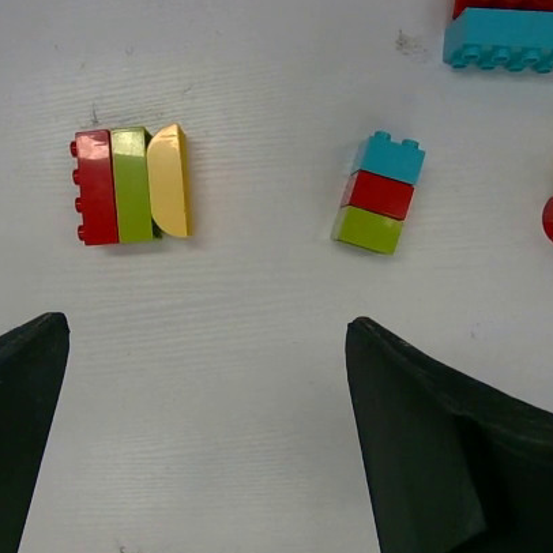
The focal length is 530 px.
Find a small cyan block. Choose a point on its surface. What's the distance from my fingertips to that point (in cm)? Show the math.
Where the fingertips would meet: pixel (202, 326), depth ≈ 14.9 cm
Small cyan block: pixel (516, 40), depth ≈ 28.0 cm
Forward = object depth - fingertip depth = 28.0 - 14.9 = 13.1 cm
Right of the fingertips ≈ 16.2 cm
Down from the fingertips ≈ -13.7 cm
Straight-line distance = √(forward² + right² + down²) = √(13.1² + 16.2² + (-13.7)²) = 24.9 cm
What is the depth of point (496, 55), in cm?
28.6
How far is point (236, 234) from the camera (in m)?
0.323
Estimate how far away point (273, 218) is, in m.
0.321
